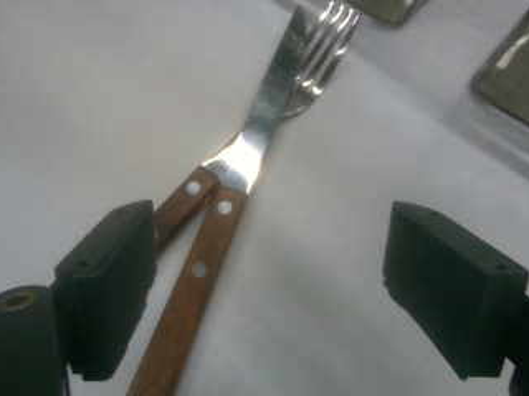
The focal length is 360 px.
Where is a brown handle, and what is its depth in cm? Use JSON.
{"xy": [159, 373], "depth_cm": 12.9}
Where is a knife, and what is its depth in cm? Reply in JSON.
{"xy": [219, 182], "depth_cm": 15.6}
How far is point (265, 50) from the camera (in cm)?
19.0
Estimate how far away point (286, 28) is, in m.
0.18
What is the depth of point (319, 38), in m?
0.18
